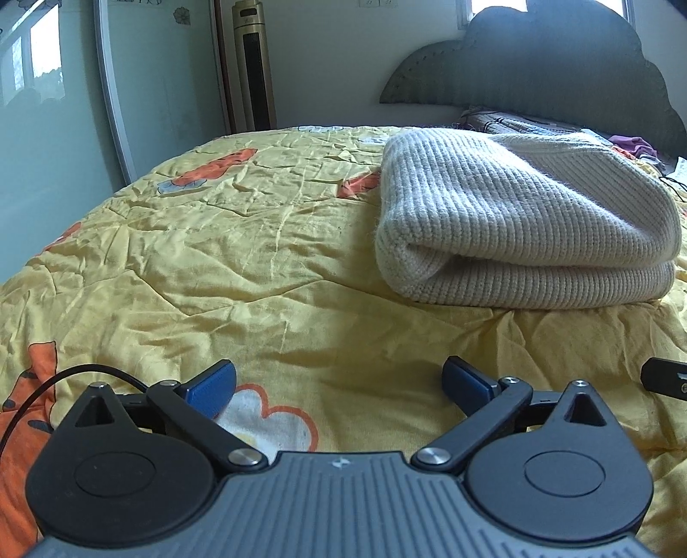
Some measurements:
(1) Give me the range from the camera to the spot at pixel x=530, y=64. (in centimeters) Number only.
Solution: 105.9
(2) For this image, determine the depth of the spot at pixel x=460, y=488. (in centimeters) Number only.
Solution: 4.9
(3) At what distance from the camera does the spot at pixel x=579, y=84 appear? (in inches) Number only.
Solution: 41.1
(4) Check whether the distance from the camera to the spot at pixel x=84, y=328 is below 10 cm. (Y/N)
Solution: N
